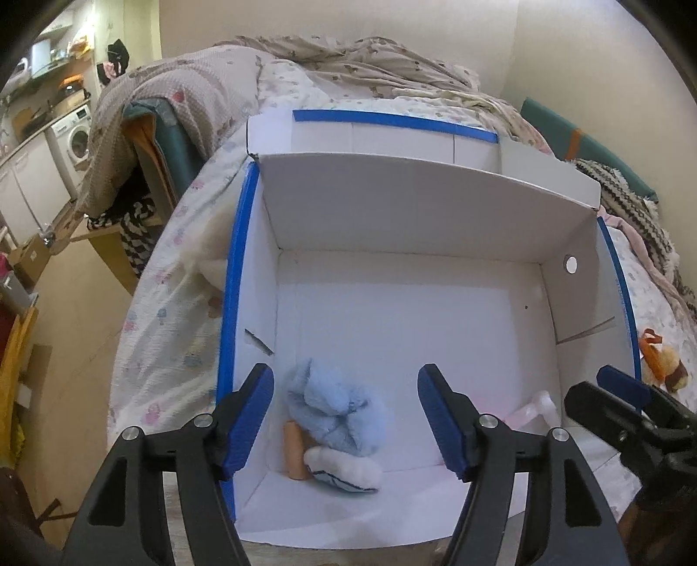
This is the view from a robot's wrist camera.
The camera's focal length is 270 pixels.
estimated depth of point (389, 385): 227 mm
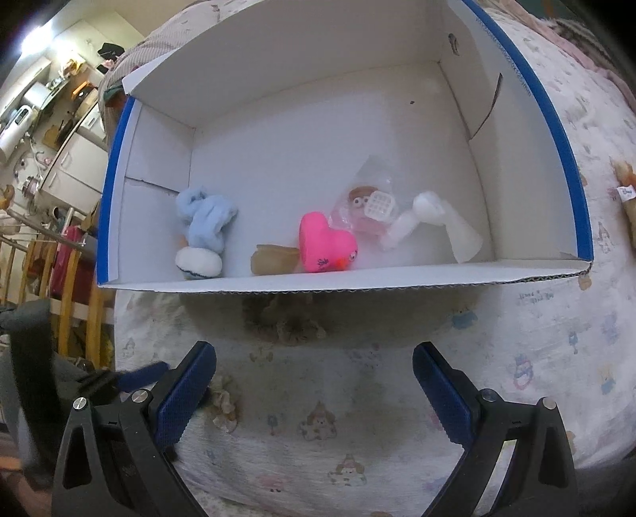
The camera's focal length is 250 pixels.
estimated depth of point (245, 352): 208 mm
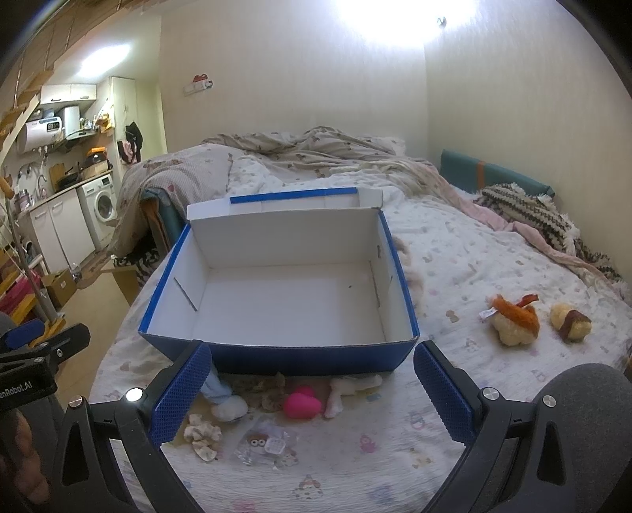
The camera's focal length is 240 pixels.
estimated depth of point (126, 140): 2120 mm
